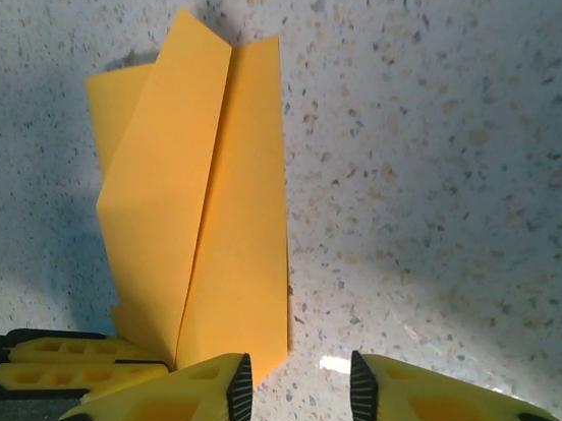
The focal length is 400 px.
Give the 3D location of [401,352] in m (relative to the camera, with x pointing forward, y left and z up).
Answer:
(0.112, -0.035, -0.041)

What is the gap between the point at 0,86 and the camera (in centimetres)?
24.5

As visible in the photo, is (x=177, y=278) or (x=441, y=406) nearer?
(x=441, y=406)

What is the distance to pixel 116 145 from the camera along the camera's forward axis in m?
0.178

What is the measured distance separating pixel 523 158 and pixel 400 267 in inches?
1.63

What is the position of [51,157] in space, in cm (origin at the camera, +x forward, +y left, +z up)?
(21.9, 12.4, 2.9)

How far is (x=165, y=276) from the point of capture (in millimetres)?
167

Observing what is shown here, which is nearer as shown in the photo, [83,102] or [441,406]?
[441,406]

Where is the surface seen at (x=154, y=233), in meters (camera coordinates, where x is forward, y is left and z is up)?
(0.166, 0.052, -0.010)

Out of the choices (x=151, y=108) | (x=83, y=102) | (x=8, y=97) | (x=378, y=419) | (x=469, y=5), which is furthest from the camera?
(x=8, y=97)

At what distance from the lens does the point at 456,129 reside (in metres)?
0.097

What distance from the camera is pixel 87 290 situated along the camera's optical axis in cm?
21.4

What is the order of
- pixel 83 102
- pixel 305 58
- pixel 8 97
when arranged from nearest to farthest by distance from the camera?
pixel 305 58, pixel 83 102, pixel 8 97

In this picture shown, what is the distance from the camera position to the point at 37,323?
0.848 feet

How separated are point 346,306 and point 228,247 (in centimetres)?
5.0

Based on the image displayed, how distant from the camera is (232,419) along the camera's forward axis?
0.076 metres

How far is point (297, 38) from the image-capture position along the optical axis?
121 mm

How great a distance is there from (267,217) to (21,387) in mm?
104

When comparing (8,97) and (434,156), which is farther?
(8,97)

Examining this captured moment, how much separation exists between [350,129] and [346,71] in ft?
0.053

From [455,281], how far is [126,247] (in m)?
0.135

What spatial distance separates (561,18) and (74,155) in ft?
0.669

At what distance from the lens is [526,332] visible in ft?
0.303
